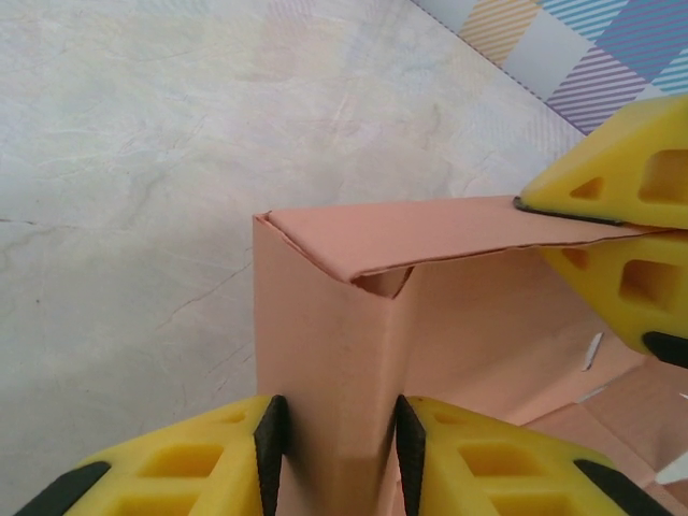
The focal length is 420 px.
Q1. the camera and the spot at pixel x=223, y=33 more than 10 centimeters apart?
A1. yes

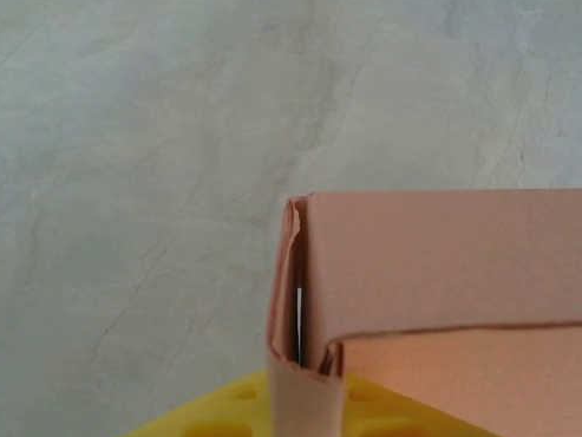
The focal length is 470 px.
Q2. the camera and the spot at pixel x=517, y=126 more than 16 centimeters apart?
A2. yes

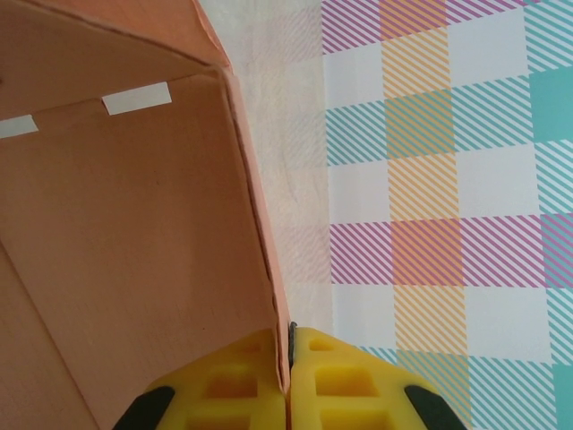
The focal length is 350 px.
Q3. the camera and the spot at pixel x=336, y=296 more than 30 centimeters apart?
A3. yes

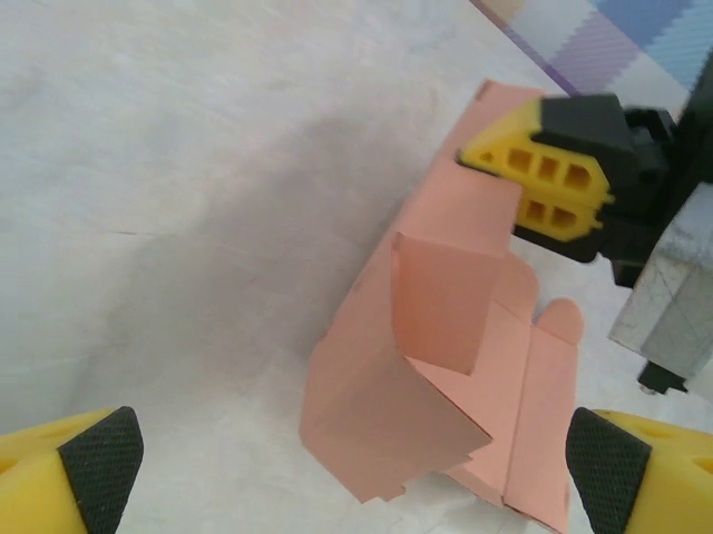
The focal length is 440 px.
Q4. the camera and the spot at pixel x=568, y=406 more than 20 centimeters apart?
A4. yes

